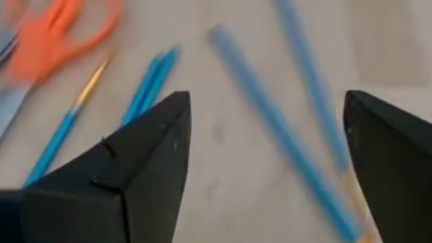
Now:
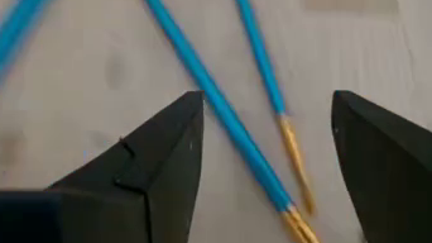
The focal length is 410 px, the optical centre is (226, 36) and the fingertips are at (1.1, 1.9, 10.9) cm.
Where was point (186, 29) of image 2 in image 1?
[272, 93]
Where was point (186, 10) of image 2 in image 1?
[270, 82]
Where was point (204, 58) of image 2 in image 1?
[287, 119]
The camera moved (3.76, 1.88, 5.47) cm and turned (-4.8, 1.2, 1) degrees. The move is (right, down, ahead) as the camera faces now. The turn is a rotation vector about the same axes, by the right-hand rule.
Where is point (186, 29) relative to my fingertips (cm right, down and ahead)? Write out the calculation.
Match in image 1: (272, 93)
Lens distortion: small
Without the rotation = (272, 93) rotated by (4.8, -1.2, -1) degrees = (264, 58)
Parallax in x = 264 - 186 = 78 px
Pixels from centre = 264 - 226 = 38 px
Depth = (focal length · move right - pixels from centre · move ahead) / parallax = (410 · 3.76 - 38 · 5.47) / 78 = (1541.6 - 207.86) / 78 = 1333.74 / 78 = 17.1 cm
Right of the camera = (x - centre x) · depth / focal length = (186 - 226) · 17.1 / 410 = -1.7 cm
Down from the camera = (y - centre y) · depth / focal length = (29 - 36) · 17.1 / 410 = -0.3 cm
From the fingertips = (right, down, depth) - fingertips = (-1.7, -0.3, 17.1) - (1.1, 1.9, 10.9) = (-2.8, -2.2, 6.2) cm
Is that point where the fingertips would close? no
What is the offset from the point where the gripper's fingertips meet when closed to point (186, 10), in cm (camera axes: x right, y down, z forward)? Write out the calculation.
Match in image 1: (270, 82)
Lens distortion: small
Without the rotation = (270, 82) rotated by (4.8, -1.2, -1) degrees = (262, 47)
Parallax in x = 262 - 186 = 76 px
Pixels from centre = 262 - 226 = 36 px
Depth = (focal length · move right - pixels from centre · move ahead) / parallax = (410 · 3.76 - 36 · 5.47) / 76 = (1541.6 - 196.92) / 76 = 1344.68 / 76 = 17.7 cm
Right of the camera = (x - centre x) · depth / focal length = (186 - 226) · 17.7 / 410 = -1.7 cm
Down from the camera = (y - centre y) · depth / focal length = (10 - 36) · 17.7 / 410 = -1.1 cm
From the fingertips = (right, down, depth) - fingertips = (-1.7, -1.1, 17.7) - (1.1, 1.9, 10.9) = (-2.8, -3.0, 6.8) cm
Is that point where the fingertips would close? no
